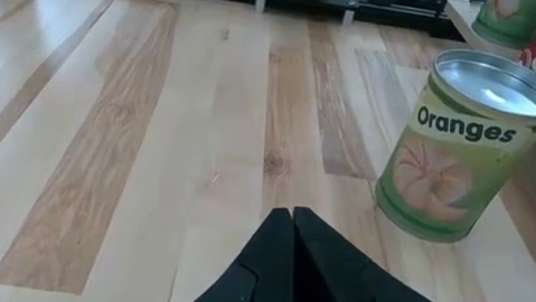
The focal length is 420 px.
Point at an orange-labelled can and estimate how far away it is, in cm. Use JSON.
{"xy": [470, 163], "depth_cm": 23.1}
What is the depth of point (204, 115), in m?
0.339
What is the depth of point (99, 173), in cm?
27.5
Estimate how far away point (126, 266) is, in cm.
22.7
